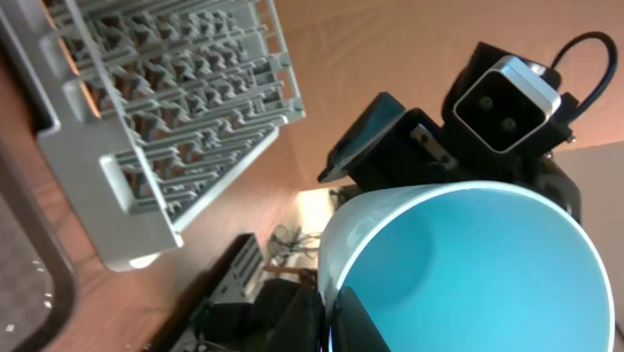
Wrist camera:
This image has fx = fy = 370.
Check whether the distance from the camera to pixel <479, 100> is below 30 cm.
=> Yes.
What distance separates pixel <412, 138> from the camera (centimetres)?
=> About 25.8 cm.
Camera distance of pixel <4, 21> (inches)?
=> About 12.3 in.
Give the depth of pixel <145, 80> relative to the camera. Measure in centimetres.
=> About 47.0 cm.
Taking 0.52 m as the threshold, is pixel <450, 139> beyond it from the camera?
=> No.
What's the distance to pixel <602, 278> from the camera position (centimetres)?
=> About 9.4 cm.
